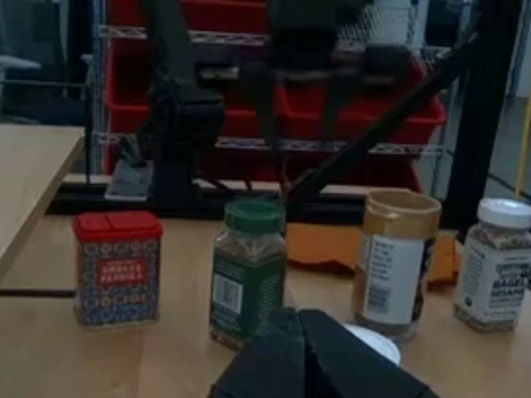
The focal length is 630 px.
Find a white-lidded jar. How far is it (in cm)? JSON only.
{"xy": [498, 258], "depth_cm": 52.2}
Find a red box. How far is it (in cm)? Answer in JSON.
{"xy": [116, 235], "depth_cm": 47.9}
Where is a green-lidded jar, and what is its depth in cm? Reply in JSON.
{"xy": [250, 248], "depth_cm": 45.6}
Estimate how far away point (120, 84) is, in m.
2.027
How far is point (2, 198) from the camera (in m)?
0.329
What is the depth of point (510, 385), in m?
0.466
